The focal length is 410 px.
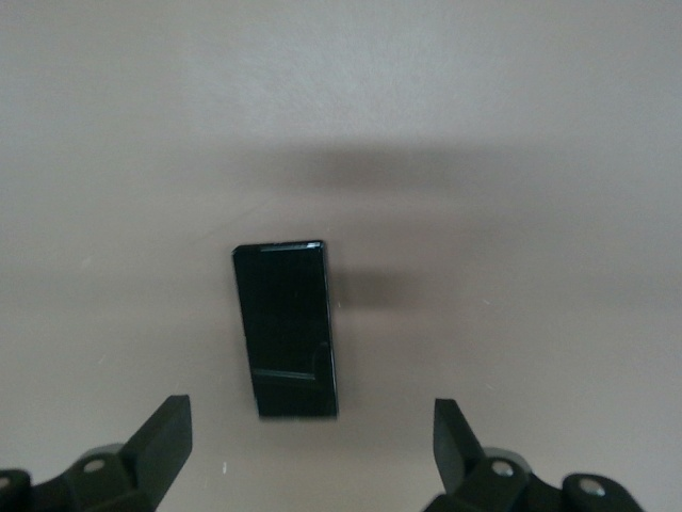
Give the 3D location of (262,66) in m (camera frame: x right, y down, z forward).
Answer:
(-0.055, -0.129, 0.278)

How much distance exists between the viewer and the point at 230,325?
339mm

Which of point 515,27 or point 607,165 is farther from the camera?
point 607,165

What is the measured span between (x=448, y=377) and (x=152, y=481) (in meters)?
0.270

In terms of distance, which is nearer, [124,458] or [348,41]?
[124,458]

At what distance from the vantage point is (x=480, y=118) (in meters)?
0.283

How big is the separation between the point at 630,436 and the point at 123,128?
1.587 feet

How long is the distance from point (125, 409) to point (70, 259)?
0.467ft

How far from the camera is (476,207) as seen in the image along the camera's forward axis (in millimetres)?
302

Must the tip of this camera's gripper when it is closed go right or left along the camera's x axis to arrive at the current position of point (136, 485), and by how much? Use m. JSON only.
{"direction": "left", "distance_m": 0.046}

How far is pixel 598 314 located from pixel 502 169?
143 mm

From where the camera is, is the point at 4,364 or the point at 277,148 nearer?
the point at 277,148

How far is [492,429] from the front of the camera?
0.360m

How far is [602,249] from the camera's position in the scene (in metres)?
0.308

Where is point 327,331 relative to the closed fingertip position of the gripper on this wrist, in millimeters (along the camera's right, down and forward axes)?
(-2, -2, 163)

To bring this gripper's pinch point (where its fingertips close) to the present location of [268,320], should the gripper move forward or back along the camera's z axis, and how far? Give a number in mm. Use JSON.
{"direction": "forward", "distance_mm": 163}

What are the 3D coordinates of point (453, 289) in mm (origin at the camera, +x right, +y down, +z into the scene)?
(86, 25, 322)

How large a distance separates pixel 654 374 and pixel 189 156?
0.410 meters

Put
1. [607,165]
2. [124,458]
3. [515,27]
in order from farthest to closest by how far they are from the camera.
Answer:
[607,165] → [515,27] → [124,458]

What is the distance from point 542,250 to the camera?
0.310 m

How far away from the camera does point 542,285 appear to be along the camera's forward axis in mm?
318

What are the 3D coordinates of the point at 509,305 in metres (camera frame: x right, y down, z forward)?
(0.131, 0.038, 0.324)

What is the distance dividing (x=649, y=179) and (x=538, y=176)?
79 mm

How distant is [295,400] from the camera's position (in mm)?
350

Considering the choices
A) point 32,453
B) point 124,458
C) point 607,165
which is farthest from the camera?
point 32,453

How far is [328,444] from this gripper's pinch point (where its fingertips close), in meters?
0.235

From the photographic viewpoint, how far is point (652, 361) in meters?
0.335
